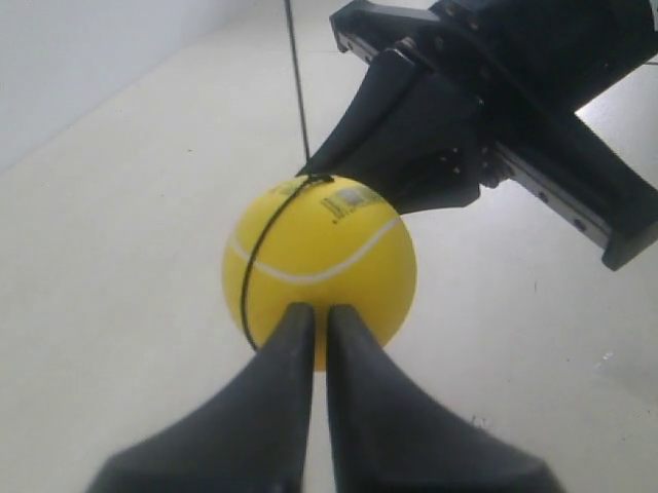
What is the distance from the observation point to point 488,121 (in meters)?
0.17

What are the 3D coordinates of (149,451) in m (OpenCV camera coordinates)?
(-0.021, 0.027, 0.061)

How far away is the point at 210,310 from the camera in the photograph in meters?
0.34

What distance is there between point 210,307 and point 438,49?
24.1 cm

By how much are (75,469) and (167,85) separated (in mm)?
502

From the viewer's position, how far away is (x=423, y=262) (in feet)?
1.19

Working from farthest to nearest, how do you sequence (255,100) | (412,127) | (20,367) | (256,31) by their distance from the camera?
(256,31) > (255,100) > (20,367) > (412,127)

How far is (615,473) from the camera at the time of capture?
0.792 feet

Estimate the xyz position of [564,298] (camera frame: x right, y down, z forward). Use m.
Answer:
(0.151, 0.048, 0.325)

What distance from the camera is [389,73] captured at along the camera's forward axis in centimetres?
17.5

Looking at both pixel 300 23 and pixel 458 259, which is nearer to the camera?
pixel 458 259

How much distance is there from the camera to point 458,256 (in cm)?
36.3

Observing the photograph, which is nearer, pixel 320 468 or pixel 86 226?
pixel 320 468

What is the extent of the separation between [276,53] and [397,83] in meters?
0.58

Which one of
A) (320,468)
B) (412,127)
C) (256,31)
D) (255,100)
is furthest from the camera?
(256,31)

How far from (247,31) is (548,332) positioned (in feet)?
2.17

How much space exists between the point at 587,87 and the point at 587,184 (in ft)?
0.12

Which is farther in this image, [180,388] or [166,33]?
[166,33]

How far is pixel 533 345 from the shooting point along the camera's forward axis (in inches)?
11.81

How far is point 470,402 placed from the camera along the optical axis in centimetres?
27.6

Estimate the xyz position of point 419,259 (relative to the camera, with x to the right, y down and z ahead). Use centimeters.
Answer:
(6.7, 2.6, 36.4)

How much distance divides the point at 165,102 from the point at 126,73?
0.07 m

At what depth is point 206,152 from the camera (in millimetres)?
515
